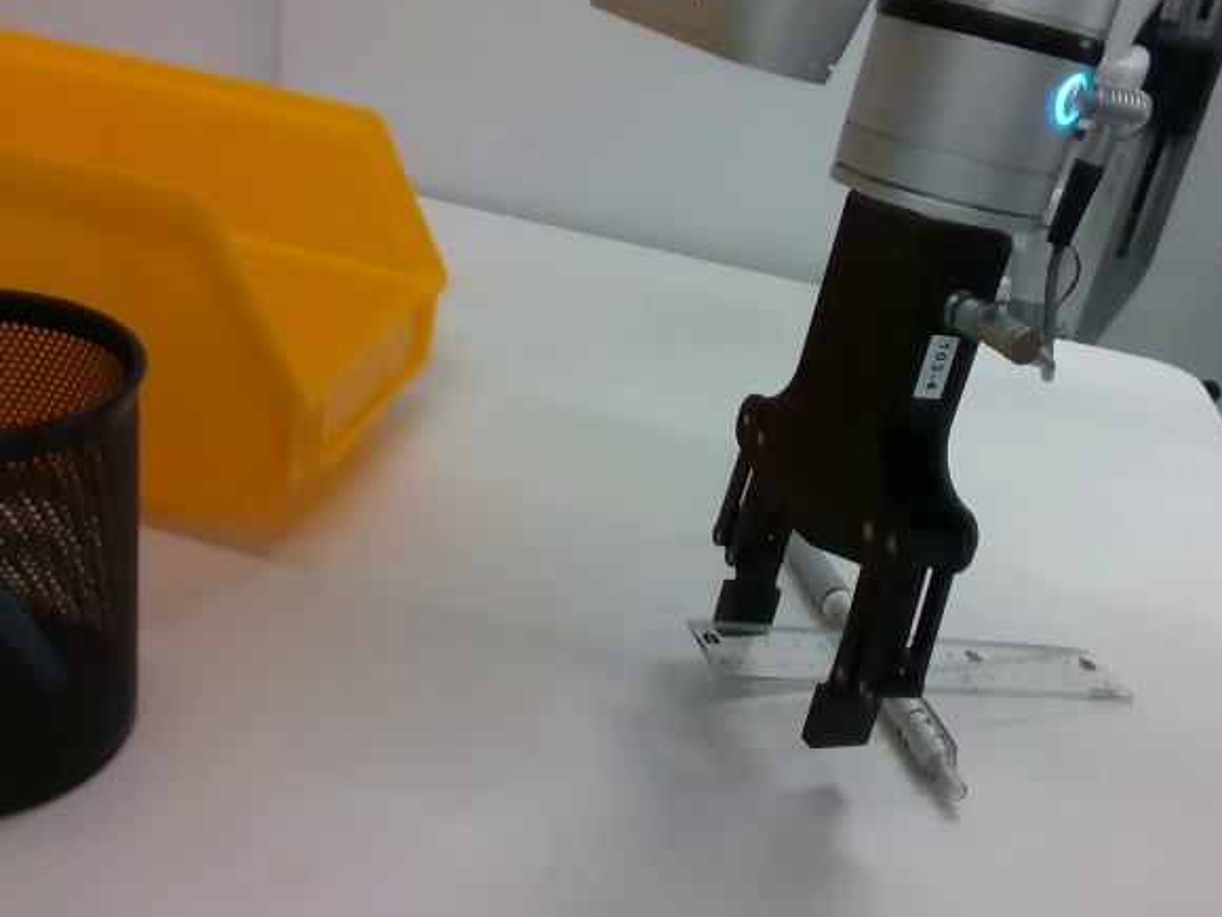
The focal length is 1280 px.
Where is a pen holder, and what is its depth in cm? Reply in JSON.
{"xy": [72, 369], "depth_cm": 33.0}
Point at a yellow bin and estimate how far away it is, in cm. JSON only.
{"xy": [175, 216], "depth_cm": 38.1}
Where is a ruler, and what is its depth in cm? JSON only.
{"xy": [784, 654], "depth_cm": 41.1}
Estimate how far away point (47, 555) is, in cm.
29.2
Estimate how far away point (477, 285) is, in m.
0.687
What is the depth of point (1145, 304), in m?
1.991
